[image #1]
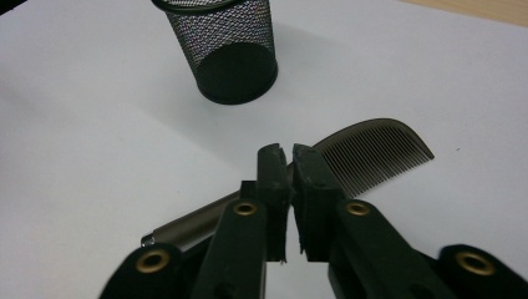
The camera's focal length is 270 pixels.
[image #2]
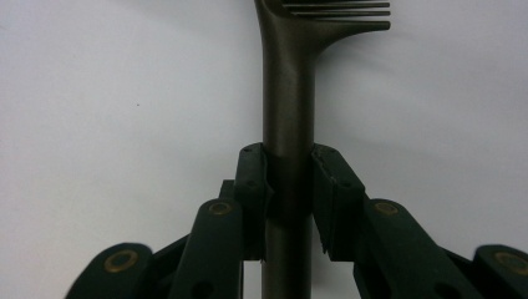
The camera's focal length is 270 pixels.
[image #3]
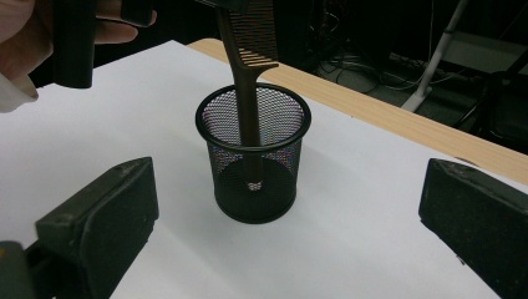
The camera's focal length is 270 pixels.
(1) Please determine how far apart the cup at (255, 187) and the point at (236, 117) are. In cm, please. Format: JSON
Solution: {"estimate_cm": 7.4}
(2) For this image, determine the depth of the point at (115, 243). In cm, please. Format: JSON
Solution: {"estimate_cm": 6.3}
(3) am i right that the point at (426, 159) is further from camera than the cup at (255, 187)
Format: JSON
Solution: {"estimate": true}
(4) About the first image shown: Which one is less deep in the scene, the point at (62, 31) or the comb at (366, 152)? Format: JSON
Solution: {"estimate": "comb at (366, 152)"}
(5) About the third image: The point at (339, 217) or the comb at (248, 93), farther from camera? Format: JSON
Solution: {"estimate": "point at (339, 217)"}
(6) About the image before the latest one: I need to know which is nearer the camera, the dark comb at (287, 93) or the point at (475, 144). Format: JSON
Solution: {"estimate": "dark comb at (287, 93)"}
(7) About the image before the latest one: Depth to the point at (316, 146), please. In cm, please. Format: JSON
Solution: {"estimate_cm": 8.7}
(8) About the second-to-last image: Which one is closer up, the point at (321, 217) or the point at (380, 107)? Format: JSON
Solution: {"estimate": "point at (321, 217)"}
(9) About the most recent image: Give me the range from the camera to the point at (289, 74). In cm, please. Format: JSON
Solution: {"estimate_cm": 49.7}
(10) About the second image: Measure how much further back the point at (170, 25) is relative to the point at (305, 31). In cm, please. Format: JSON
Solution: {"estimate_cm": 4.5}
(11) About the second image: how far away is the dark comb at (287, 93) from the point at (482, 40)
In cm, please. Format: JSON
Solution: {"estimate_cm": 8.9}
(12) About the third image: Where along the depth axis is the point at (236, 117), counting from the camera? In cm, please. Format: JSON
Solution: {"estimate_cm": 25.4}
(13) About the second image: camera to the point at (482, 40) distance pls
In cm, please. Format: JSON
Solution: {"estimate_cm": 10.7}
